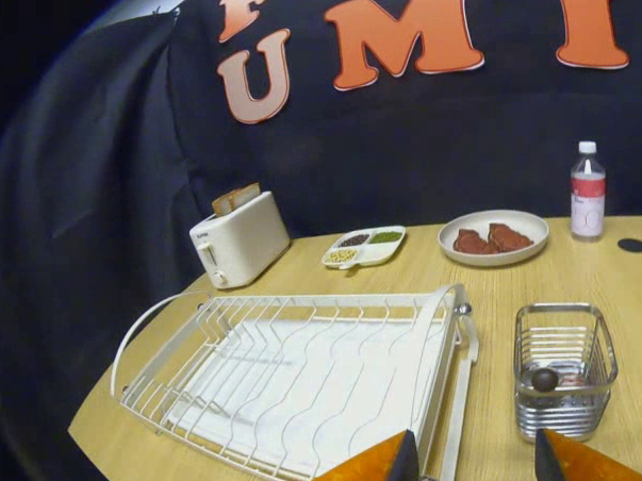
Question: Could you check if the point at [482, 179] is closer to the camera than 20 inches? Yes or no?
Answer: No.

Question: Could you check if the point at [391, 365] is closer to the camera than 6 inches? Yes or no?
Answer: No.

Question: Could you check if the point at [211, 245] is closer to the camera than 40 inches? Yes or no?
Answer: Yes.

